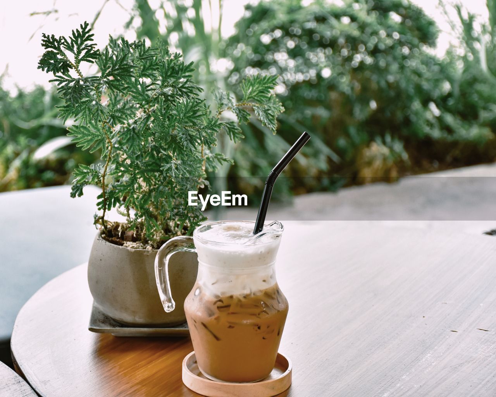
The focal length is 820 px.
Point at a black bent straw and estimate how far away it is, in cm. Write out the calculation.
Pixel: (274, 178)
Endpoints: (253, 232), (305, 131)
Size in pixels = √((305 - 253)² + (232 - 131)²) = 114 px
True size ≈ 9.6 cm
Depth = focal length × true size / size in pixels = 820 × 9.6 / 114 = 69.1 cm
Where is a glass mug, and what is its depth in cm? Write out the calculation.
Pixel: (231, 298)
Endpoints: (219, 222), (243, 381)
Size in pixels = √((243 - 219)² + (381 - 222)²) = 161 px
True size ≈ 13.3 cm
Depth = focal length × true size / size in pixels = 820 × 13.3 / 161 = 67.7 cm
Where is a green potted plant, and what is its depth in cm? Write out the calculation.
Pixel: (145, 159)
Endpoints: (140, 42), (150, 322)
Size in pixels = √((150 - 140)² + (322 - 42)²) = 280 px
True size ≈ 25.6 cm
Depth = focal length × true size / size in pixels = 820 × 25.6 / 280 = 75.0 cm
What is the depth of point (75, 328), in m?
0.82
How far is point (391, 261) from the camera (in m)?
1.02
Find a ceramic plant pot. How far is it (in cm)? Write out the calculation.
Pixel: (137, 283)
Endpoints: (88, 270), (186, 296)
Size in pixels = √((186 - 88)² + (296 - 270)²) = 101 px
True size ≈ 9.6 cm
Depth = focal length × true size / size in pixels = 820 × 9.6 / 101 = 77.9 cm
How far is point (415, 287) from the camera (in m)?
0.93
